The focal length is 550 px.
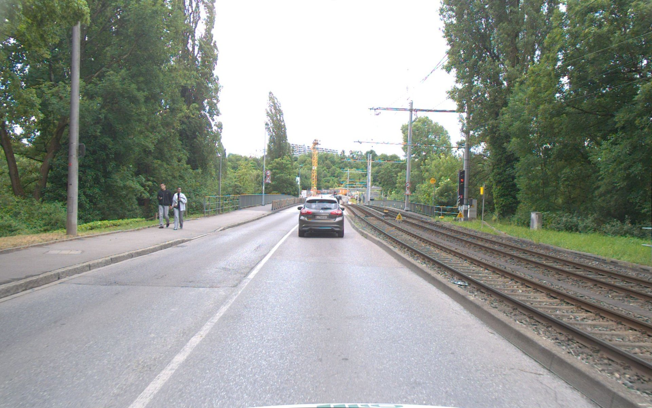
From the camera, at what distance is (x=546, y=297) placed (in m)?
11.4

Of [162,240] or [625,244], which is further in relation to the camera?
[625,244]

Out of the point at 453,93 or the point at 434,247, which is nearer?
the point at 434,247

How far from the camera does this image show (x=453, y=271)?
13837mm

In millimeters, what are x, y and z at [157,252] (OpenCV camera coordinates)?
(-4708, 1338, 14828)

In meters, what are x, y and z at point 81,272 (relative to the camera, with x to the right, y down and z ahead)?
(-4.79, 1.32, 10.52)

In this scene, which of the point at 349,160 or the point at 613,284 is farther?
the point at 349,160

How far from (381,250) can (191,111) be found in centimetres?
2381

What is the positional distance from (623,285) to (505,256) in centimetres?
533

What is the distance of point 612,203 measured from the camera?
27550 mm

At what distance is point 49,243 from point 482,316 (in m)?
11.7

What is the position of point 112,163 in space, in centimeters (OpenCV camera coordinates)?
(-1063, -174, 2669)

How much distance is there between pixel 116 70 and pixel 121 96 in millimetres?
1430

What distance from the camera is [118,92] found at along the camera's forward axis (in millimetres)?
25480

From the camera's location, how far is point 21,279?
29.2ft

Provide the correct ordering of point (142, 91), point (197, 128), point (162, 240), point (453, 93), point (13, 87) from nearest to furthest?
point (13, 87), point (162, 240), point (142, 91), point (453, 93), point (197, 128)

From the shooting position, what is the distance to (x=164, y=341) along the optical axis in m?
6.03

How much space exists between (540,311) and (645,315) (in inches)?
90.5

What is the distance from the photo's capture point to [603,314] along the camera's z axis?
9682 mm

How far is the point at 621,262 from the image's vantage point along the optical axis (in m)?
16.8

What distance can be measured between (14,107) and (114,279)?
4.42 m

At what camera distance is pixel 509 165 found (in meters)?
37.4

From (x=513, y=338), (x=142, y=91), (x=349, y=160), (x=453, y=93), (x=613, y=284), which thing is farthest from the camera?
(x=349, y=160)
